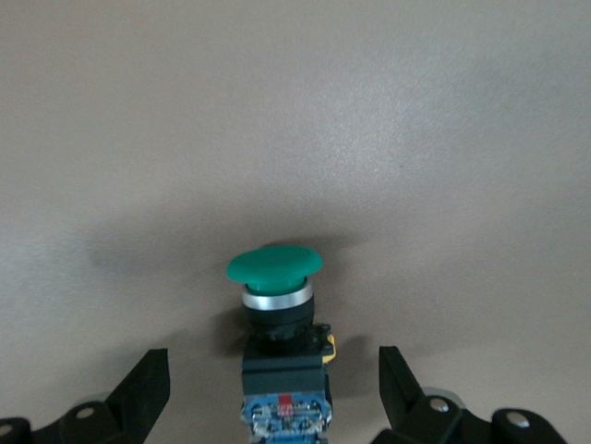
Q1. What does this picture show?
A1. It shows a green mushroom-head push button on a plain greyish surface, between two black gripper fingers.

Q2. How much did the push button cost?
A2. I can't tell its price from the photo.

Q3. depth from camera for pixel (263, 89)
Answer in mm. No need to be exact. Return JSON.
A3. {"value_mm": 153}

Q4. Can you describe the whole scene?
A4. A push button with a green mushroom-shaped head, a silver ring and a black and blue body lies on a plain greyish surface. Black gripper fingers with metal screws reach in from the bottom left and bottom right, on either side of it. Soft shadows fall on the surface around the button.

